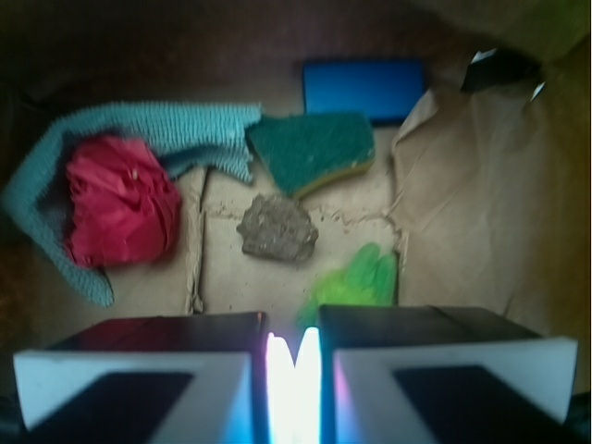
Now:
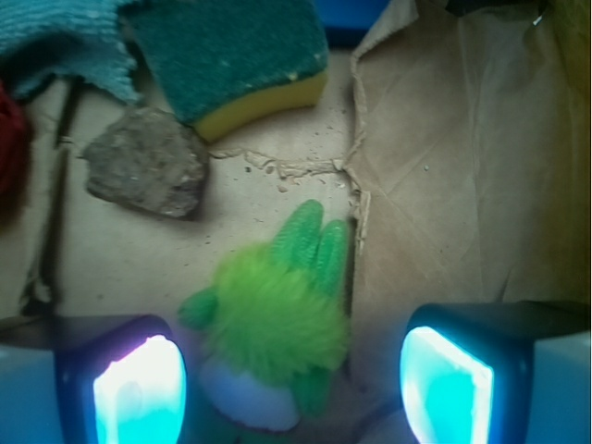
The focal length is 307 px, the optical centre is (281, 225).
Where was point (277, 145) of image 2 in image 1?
[341, 201]
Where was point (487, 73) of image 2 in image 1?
[495, 137]
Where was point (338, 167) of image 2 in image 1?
[384, 215]
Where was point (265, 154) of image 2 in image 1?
[333, 207]
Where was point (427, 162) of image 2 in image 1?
[450, 207]
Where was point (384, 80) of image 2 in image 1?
[415, 152]
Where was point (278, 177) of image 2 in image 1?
[343, 223]
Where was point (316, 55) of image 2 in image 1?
[368, 150]
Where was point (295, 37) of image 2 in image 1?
[354, 138]
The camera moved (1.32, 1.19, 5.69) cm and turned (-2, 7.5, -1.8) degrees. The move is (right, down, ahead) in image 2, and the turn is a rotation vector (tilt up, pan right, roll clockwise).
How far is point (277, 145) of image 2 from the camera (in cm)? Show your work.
Match in image 1: (341, 201)
Lens distortion: small
Without the rotation = (341, 201) rotated by (2, -7.5, 1.8) degrees = (301, 192)
Shift in y = 192 − 145 = 47 px
Pixels from centre = 192 − 225 = -33 px
Depth = (focal length × move down − pixels from centre × move ahead) / shift = (307 × 1.19 − (-33) × 5.69) / 47 = (365.33 − (-187.77)) / 47 = 553.1 / 47 = 11.8 cm
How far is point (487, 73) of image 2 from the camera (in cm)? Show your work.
Match in image 1: (495, 137)
Lens distortion: too large to triangulate
Estimated depth ≈ 12.0 cm
